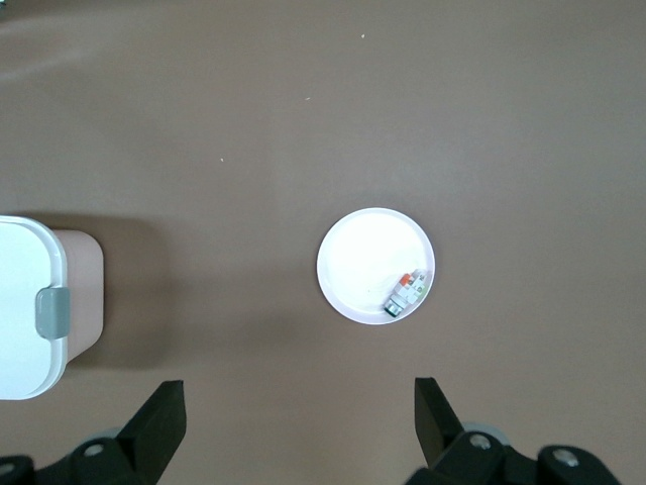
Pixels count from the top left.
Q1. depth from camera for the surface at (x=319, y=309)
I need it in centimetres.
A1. 63.9 cm

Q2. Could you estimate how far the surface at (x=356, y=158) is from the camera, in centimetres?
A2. 62.0 cm

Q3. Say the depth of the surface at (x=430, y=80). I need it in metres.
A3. 0.609 m

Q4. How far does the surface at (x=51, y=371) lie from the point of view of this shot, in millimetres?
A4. 500 mm

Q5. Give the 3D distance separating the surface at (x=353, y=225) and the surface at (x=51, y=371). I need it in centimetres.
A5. 45.9 cm

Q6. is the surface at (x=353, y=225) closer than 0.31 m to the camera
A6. nope

